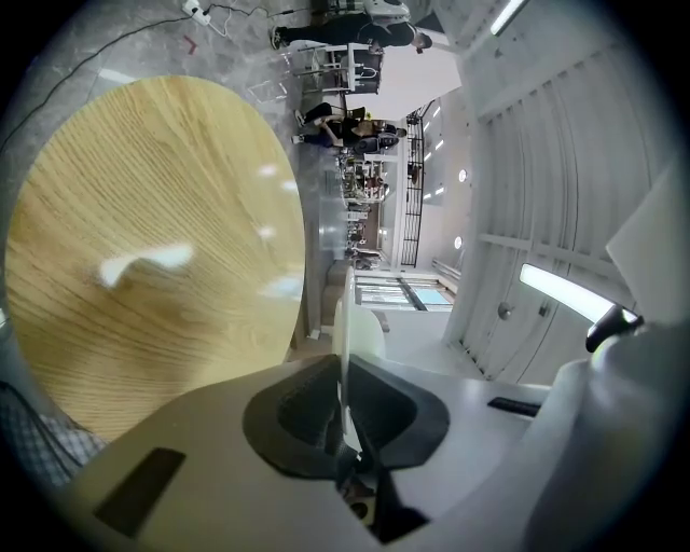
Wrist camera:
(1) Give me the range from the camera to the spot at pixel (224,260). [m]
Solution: 0.21 meters
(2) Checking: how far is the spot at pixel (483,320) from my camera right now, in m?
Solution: 1.87 meters
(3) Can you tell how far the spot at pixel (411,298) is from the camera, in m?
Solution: 4.48 meters
